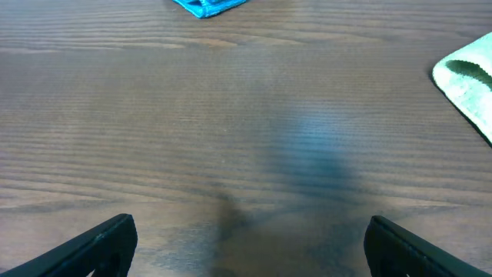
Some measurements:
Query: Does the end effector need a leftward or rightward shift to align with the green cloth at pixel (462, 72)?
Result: From the hand's current position, the green cloth at pixel (462, 72) is to the right.
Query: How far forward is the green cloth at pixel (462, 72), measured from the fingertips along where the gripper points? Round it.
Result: The gripper's remaining advance to be level with the green cloth at pixel (462, 72) is 0.16 metres.
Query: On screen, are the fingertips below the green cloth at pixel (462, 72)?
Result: Yes.
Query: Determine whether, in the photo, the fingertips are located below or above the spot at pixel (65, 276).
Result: The fingertips appear above the spot at pixel (65, 276) in the photo.
